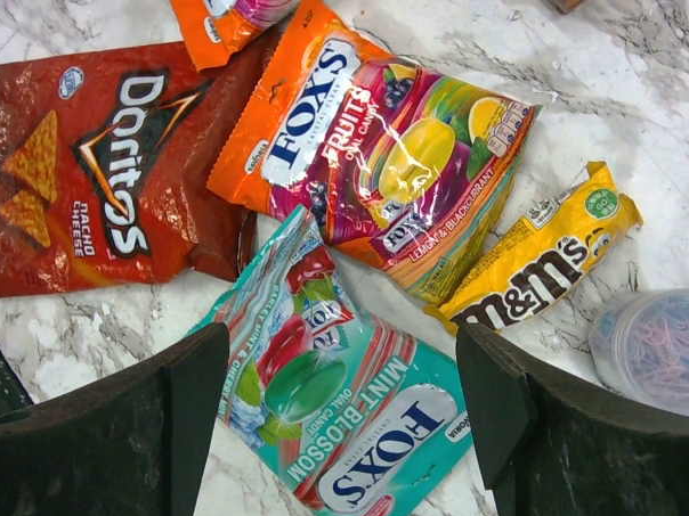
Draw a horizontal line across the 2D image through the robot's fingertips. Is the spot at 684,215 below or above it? The spot at 684,215 appears above the robot's fingertips in the 2D image.
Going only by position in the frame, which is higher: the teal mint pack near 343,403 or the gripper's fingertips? In the frame, the gripper's fingertips appear higher than the teal mint pack near 343,403.
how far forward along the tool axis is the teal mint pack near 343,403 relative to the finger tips About 1.8 centimeters along the axis.
